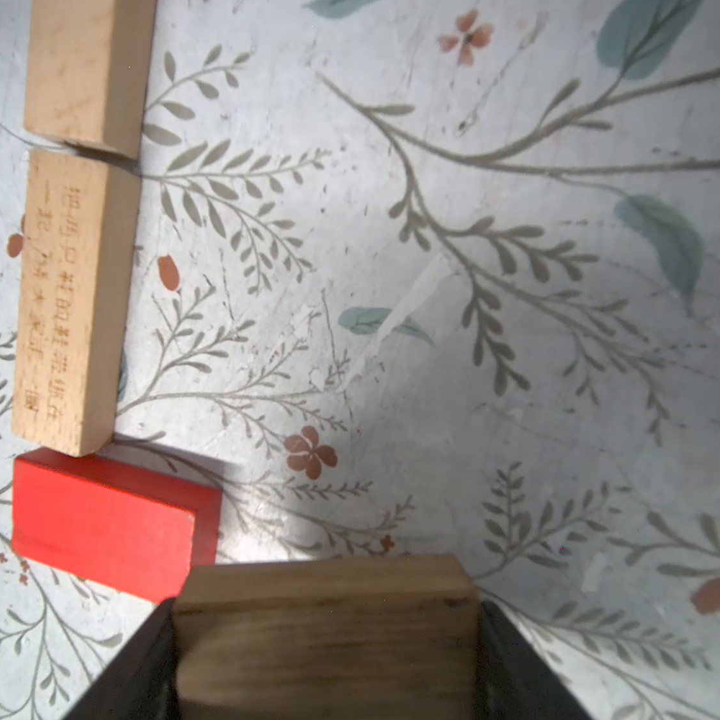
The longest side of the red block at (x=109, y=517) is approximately 6.2 cm.
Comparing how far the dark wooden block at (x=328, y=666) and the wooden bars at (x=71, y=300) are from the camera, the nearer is the dark wooden block.
